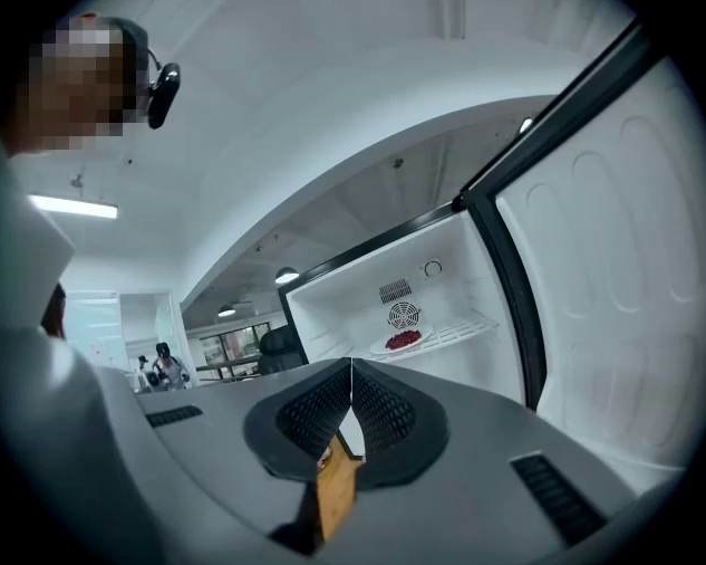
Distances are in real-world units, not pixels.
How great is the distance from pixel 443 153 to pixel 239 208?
335.1cm

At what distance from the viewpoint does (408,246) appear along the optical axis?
27.9 centimetres

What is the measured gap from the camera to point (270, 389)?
64 mm

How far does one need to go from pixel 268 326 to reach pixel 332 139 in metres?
6.65

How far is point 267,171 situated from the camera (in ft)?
4.64

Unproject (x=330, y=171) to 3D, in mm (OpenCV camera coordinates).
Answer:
(-176, -876, 1187)

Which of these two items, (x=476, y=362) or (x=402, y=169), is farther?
(x=402, y=169)

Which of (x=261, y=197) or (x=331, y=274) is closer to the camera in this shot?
(x=331, y=274)

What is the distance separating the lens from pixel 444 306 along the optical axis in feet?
1.39

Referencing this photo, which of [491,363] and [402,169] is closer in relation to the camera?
[491,363]

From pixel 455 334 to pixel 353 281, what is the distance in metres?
0.26

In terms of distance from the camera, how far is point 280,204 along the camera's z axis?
4.419ft

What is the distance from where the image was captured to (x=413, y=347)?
1.010 feet

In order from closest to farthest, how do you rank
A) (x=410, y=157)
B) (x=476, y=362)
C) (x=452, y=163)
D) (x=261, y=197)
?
(x=476, y=362) < (x=261, y=197) < (x=410, y=157) < (x=452, y=163)

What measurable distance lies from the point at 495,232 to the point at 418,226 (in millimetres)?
114

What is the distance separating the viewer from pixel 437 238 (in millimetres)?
273

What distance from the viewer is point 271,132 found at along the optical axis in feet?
4.60

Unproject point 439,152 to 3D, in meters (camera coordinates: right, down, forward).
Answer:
(1.537, -2.286, 2.343)

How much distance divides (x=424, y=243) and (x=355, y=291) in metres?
0.27

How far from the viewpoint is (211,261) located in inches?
70.16

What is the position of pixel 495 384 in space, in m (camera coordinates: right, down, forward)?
(0.347, 0.250, 0.303)

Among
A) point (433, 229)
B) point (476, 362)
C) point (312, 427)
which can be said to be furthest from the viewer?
point (476, 362)

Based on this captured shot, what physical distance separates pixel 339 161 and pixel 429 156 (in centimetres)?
231.8
